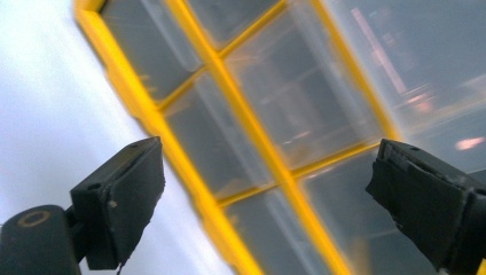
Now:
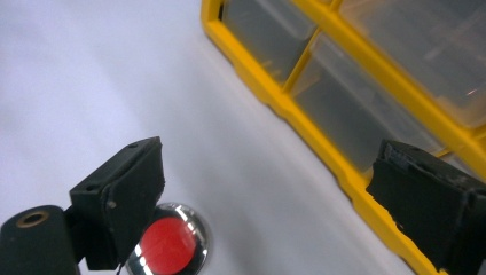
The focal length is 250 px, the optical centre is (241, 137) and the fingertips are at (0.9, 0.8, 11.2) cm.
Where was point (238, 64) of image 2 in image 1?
[112, 69]
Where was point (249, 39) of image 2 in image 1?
[131, 47]
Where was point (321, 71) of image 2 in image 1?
[196, 100]
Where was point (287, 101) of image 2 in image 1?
[158, 119]
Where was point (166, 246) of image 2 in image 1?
out of view
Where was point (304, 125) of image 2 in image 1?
[171, 145]
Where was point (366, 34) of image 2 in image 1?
[239, 86]
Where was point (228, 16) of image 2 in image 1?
[111, 14]
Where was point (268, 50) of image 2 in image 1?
[150, 67]
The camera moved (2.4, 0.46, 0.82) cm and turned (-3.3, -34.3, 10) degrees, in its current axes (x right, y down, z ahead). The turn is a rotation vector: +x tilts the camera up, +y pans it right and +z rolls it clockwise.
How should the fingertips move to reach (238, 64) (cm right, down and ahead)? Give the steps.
Same point in image 1: (112, 69)
Lens distortion: small, but the point shifts too little to triangulate reliably
Depth ≈ 27.6 cm
Right of the camera = (x - centre x) * depth / focal length = (238 - 241) * 27.6 / 250 = -0.3 cm
Down from the camera = (y - centre y) * depth / focal length = (64 - 137) * 27.6 / 250 = -8.1 cm
Offset = (right, down, depth) - fingertips = (-0.3, -8.1, 27.6) - (0.9, 0.8, 11.2) = (-1.2, -8.9, 16.4) cm
Between the fingers? no
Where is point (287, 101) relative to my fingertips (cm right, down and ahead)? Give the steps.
Same point in image 1: (158, 119)
Lens distortion: small
With the camera's turn undone = (158, 119) rotated by (3.3, 34.3, -10) degrees = (308, 106)
Shift in x = 308 - 287 = 21 px
Pixels from centre = 308 - 241 = 67 px
Depth = (focal length * move right - pixels from centre * move ahead) / shift = (250 * 2.4 - 67 * 0.82) / 21 = (600 - 54.94) / 21 = 545.06 / 21 = 26.0 cm
Right of the camera = (x - centre x) * depth / focal length = (287 - 241) * 26.0 / 250 = 4.8 cm
Down from the camera = (y - centre y) * depth / focal length = (101 - 137) * 26.0 / 250 = -3.7 cm
Offset = (right, down, depth) - fingertips = (4.8, -3.7, 26.0) - (0.9, 0.8, 11.2) = (3.9, -4.5, 14.8) cm
Between the fingers? no
